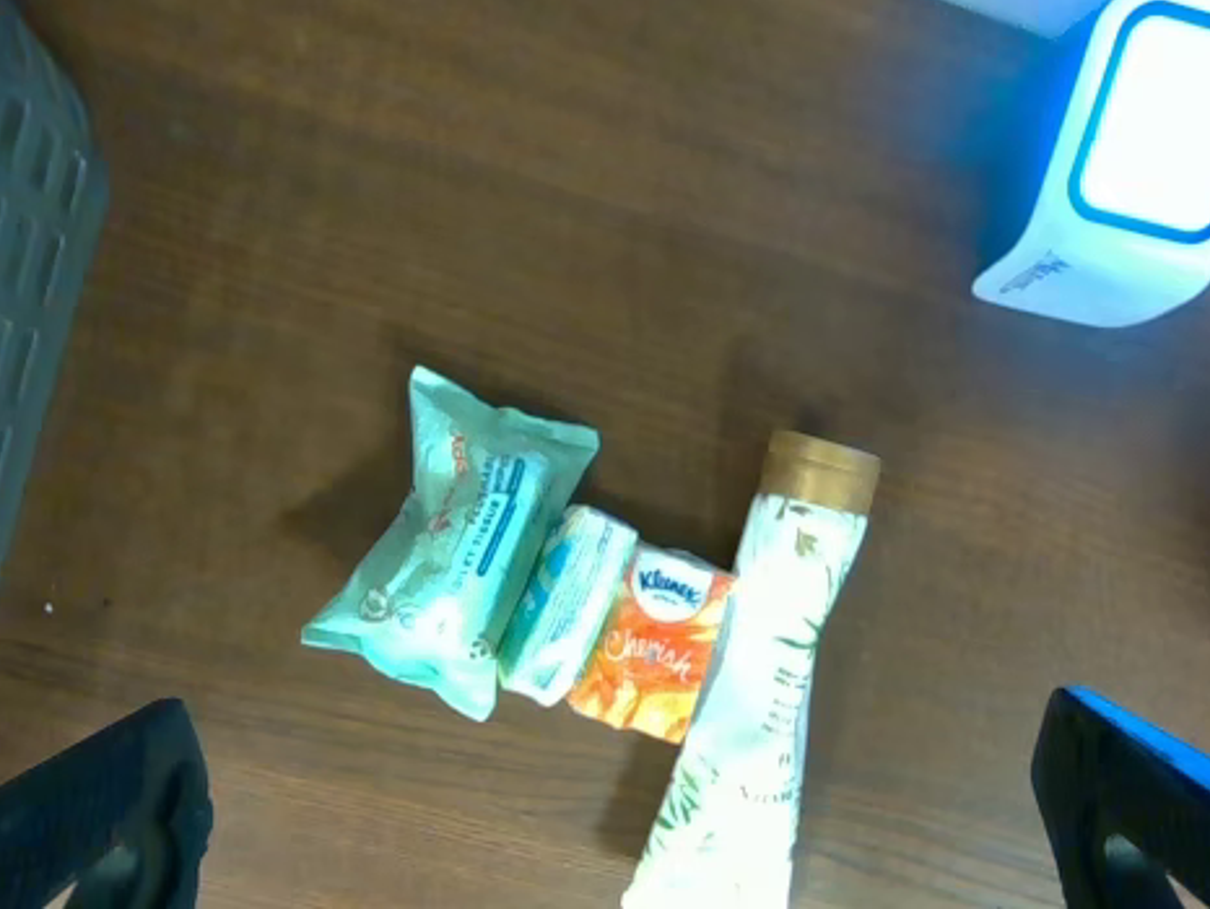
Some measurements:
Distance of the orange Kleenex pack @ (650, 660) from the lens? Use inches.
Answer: 13.7 inches
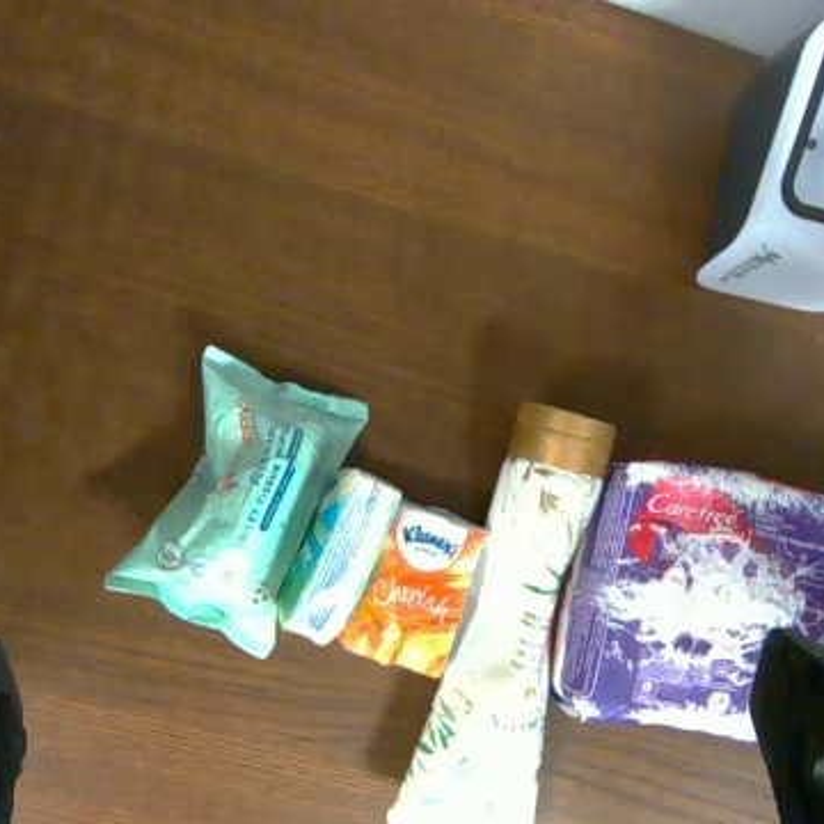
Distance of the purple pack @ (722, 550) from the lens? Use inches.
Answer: 13.2 inches
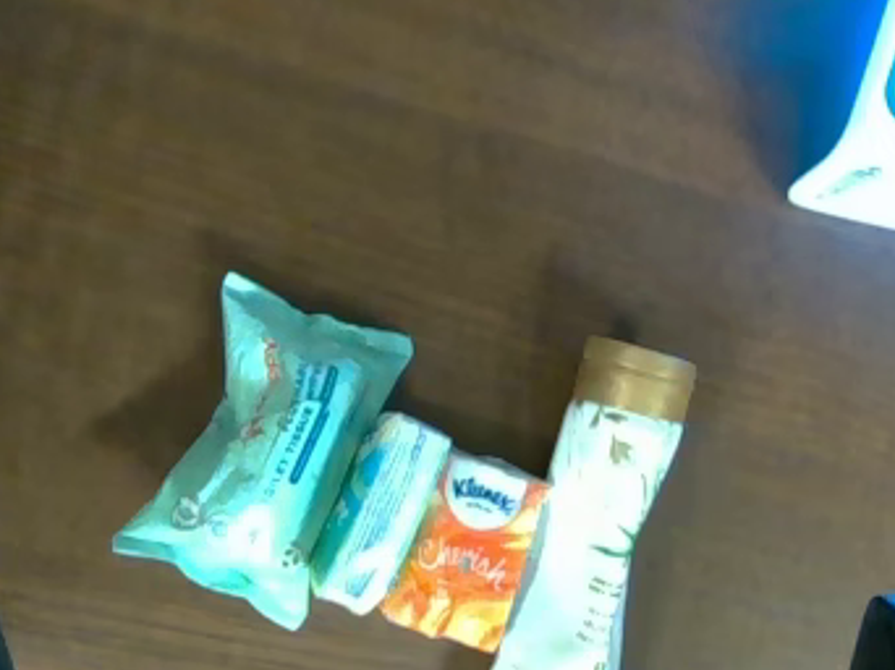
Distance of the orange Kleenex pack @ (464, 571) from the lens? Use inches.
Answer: 13.7 inches
